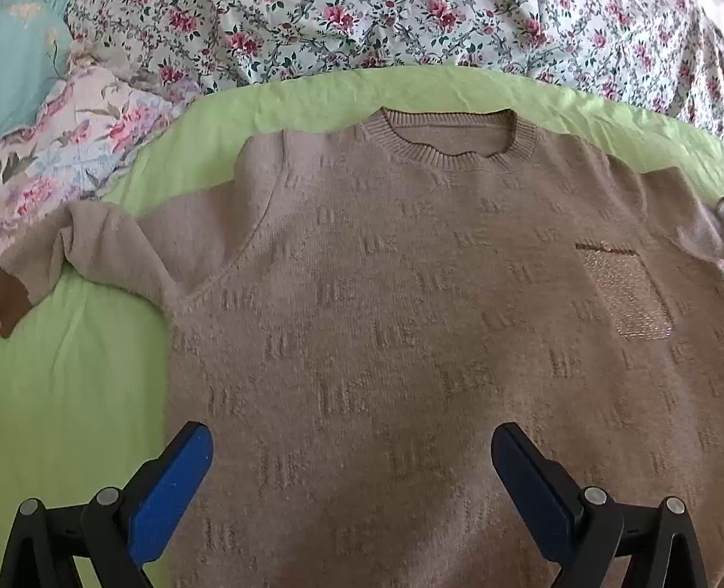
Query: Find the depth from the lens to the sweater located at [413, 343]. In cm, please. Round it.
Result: 20
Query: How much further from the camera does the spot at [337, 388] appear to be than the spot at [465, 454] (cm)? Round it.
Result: 4
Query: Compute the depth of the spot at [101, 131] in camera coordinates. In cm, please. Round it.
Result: 34
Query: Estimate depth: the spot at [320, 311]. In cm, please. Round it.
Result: 22
